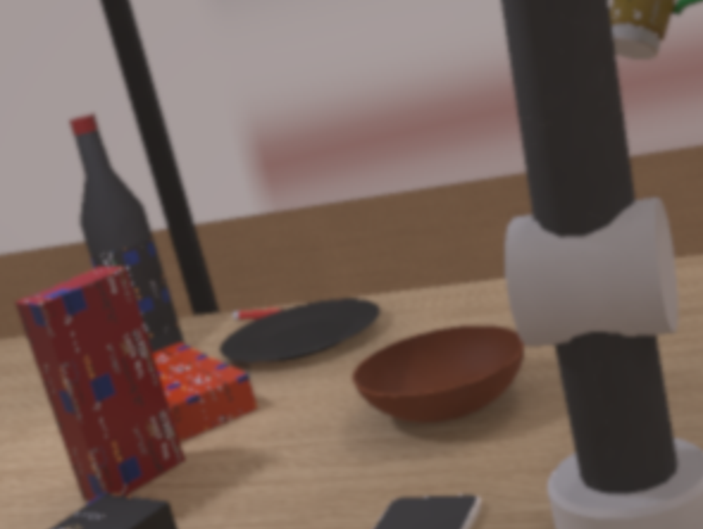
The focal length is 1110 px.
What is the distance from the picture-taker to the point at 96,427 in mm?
962

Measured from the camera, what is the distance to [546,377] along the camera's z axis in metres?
1.015

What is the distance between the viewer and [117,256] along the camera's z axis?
1277mm

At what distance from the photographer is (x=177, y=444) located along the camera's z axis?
1.022m

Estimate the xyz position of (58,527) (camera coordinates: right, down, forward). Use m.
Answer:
(-0.230, 0.207, 0.874)

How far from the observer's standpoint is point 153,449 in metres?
1.004

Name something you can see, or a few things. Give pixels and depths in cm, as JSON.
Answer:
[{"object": "box", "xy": [101, 382], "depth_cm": 96.5}, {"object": "plate", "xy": [299, 330], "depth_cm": 132.1}, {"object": "bottle", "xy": [122, 234], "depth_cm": 127.3}]

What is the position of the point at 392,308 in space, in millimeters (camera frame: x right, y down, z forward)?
(48, 53, 1328)

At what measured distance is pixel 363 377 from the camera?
3.359ft

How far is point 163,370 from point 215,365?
6.5 cm

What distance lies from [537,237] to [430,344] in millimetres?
398

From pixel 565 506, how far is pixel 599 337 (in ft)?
0.393

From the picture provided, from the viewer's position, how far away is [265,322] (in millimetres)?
1351

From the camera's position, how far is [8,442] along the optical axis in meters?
1.198
